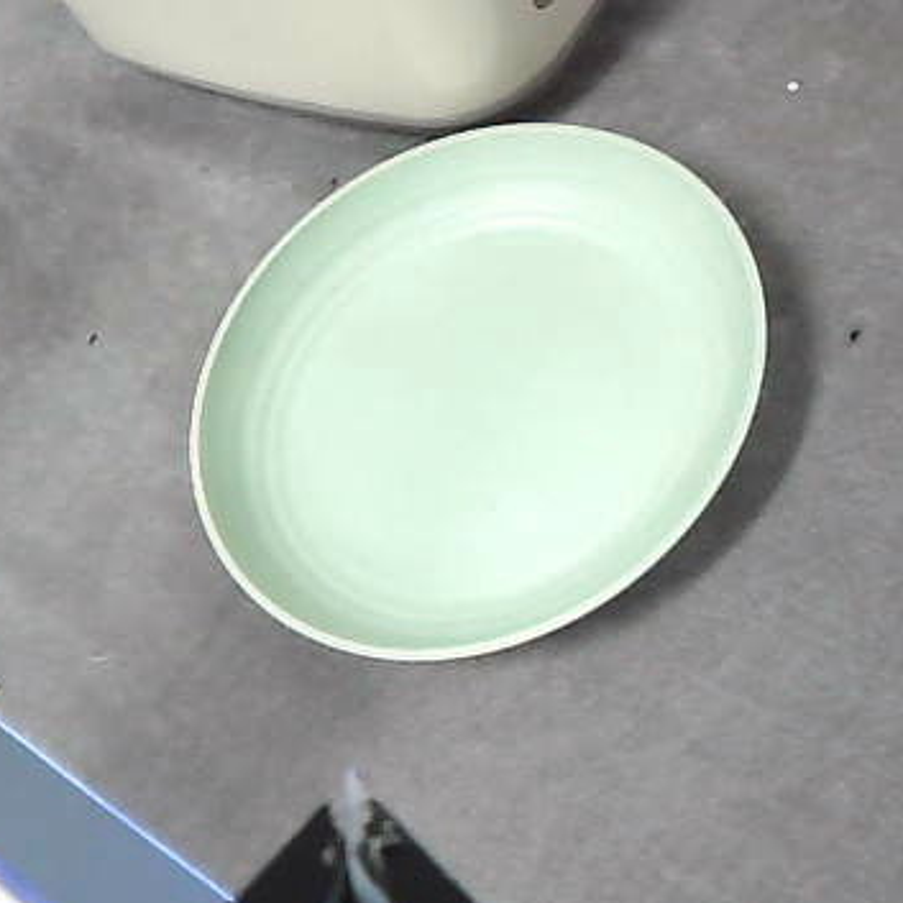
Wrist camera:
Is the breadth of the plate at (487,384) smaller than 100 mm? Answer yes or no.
No
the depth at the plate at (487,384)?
Roughly 15.7 in
